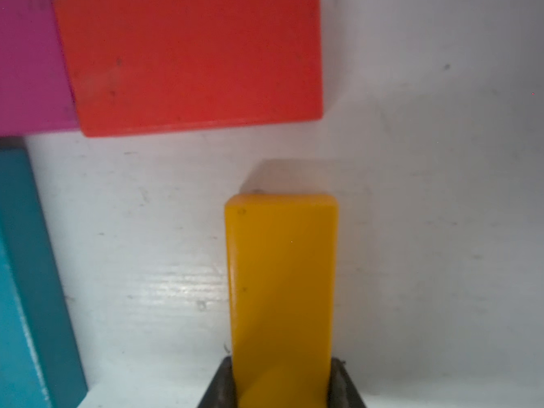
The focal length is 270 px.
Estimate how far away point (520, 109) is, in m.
0.07
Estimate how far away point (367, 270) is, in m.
0.09
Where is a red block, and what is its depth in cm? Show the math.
Position in the image: (187, 53)
Opposite edges: (66, 62), (320, 42)
Size in pixels = √((320 - 66)² + (62 - 42)²) = 255 px
Real size ≈ 6.1 cm
Depth = focal length · real size / size in pixels = 270 · 6.1 / 255 = 6.5 cm
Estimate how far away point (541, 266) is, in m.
0.08
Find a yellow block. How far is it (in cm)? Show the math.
Position in the image: (282, 329)
Opposite edges: (231, 328), (331, 328)
Size in pixels = 331 - 231 = 100 px
Real size ≈ 2.7 cm
Depth = focal length · real size / size in pixels = 270 · 2.7 / 100 = 7.3 cm
